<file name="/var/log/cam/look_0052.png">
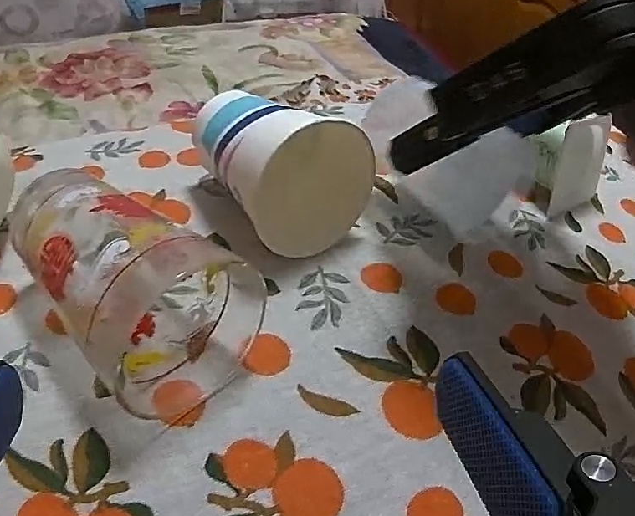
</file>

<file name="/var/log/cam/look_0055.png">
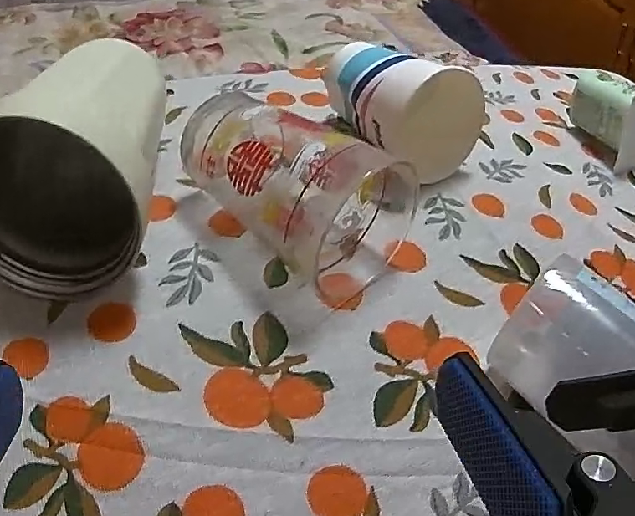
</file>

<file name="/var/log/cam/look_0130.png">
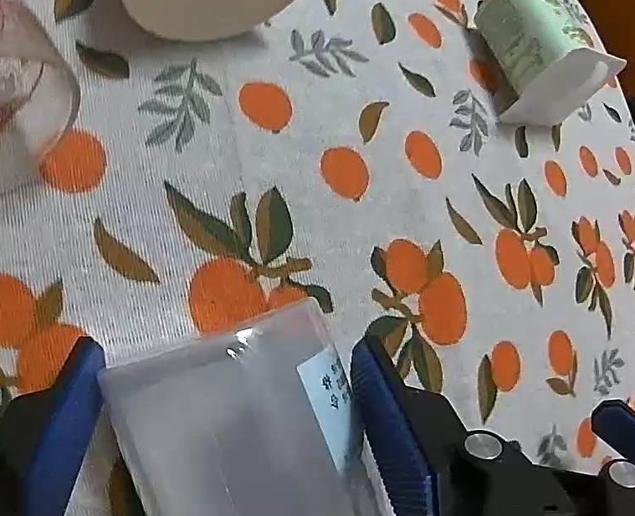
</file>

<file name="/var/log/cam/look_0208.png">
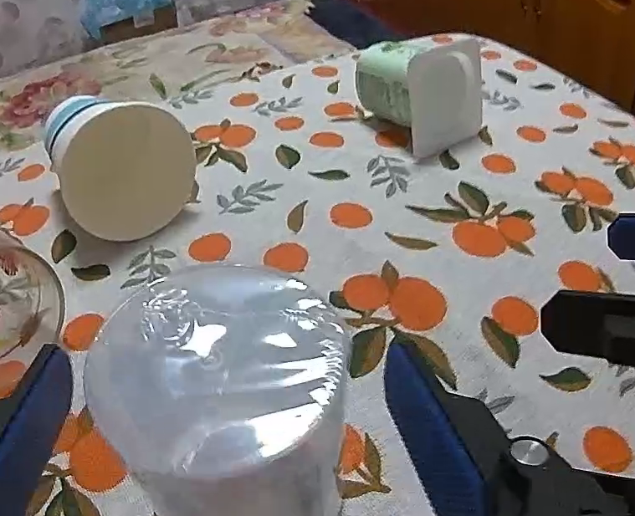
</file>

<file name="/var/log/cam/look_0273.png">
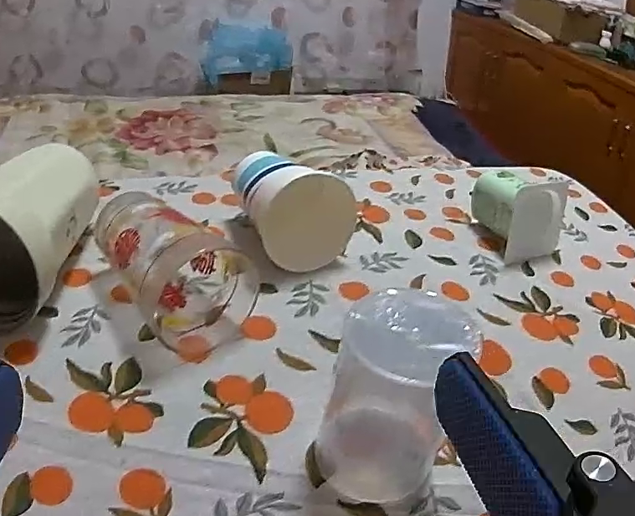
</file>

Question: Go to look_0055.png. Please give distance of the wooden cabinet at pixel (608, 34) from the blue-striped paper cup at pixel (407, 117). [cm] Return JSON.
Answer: {"value_cm": 153.8}

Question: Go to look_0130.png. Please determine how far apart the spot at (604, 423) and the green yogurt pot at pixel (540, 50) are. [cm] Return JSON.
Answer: {"value_cm": 17.1}

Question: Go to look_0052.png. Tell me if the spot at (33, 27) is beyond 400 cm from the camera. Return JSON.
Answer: {"value": false}

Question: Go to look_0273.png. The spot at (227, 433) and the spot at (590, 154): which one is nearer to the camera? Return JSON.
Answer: {"value": "spot at (227, 433)"}

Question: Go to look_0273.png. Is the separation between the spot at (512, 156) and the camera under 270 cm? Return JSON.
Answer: {"value": true}

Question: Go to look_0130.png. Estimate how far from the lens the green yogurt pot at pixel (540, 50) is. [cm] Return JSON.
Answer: {"value_cm": 21.9}

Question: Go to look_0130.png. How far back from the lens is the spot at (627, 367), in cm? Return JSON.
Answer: {"value_cm": 26.1}

